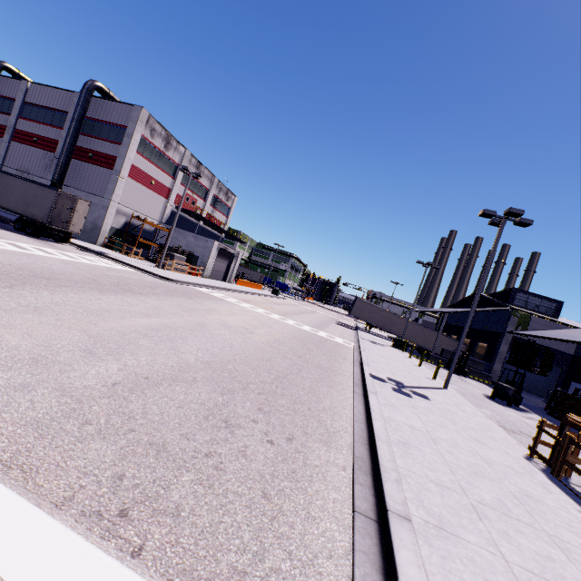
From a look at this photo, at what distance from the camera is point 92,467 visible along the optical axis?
338cm

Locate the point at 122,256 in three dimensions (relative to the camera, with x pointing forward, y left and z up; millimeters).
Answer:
(27656, 16032, 3241)

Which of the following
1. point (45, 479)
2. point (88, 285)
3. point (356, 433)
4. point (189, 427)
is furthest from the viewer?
point (88, 285)

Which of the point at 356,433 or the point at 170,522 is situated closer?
the point at 170,522

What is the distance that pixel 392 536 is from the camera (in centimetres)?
354

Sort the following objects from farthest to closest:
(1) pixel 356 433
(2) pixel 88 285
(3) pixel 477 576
(2) pixel 88 285
(1) pixel 356 433
(3) pixel 477 576

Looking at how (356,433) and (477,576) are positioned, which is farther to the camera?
(356,433)

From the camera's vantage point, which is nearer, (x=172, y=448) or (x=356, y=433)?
(x=172, y=448)

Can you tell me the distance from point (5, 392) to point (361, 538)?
5235 millimetres

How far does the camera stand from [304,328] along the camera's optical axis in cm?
2330

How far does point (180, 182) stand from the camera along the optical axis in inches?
1508

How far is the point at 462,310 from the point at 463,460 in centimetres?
2786

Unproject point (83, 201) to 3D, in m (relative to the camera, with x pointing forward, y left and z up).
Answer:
(23.20, 16.57, 7.14)

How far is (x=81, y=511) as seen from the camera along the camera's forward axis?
9.33 ft

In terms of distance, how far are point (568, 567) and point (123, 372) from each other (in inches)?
311

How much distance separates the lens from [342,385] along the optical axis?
10516mm

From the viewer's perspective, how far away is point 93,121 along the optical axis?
102ft

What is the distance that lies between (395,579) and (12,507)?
3.82 m

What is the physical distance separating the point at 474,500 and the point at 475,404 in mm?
12069

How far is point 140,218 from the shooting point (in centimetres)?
3266

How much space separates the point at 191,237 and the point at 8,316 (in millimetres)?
31492

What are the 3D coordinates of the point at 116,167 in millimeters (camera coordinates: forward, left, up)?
(29797, 17832, 12617)

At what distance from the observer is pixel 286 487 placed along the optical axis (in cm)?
417
